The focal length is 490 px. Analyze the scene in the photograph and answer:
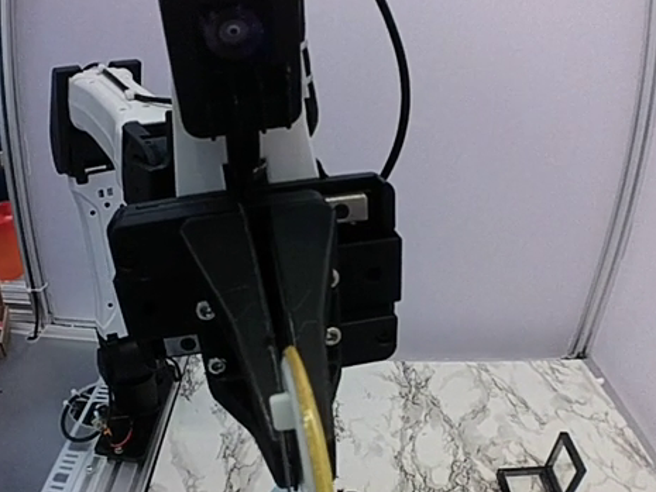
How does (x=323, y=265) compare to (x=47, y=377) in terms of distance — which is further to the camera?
(x=47, y=377)

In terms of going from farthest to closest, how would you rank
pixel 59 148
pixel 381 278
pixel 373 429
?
pixel 373 429
pixel 59 148
pixel 381 278

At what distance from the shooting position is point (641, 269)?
28.27 inches

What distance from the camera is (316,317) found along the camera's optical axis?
0.391 ft

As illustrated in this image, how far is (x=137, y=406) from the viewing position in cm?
57.8

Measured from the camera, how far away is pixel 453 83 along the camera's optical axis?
685mm

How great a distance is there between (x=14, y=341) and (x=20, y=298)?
16.3 centimetres

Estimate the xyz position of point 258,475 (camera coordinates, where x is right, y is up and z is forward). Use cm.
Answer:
(-8.0, -27.5, 53.3)

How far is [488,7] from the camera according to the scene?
0.642m

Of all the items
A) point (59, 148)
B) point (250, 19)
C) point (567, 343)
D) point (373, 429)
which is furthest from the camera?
point (567, 343)

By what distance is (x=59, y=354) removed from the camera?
2.318ft

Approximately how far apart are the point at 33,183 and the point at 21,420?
384 mm

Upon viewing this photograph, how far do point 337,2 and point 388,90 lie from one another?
14.7cm

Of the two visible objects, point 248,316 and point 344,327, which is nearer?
point 248,316

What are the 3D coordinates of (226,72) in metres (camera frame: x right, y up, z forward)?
(-0.027, 0.047, 0.125)

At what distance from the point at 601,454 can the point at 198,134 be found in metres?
0.708

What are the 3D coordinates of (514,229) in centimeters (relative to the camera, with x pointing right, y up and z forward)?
(31.4, 3.1, 78.0)

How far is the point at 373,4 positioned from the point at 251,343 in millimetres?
639

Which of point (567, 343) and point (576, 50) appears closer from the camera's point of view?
point (576, 50)

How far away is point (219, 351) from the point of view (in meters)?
0.150

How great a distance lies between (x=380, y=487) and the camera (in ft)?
1.746

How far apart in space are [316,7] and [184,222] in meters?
0.582

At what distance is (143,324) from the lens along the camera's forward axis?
6.36 inches
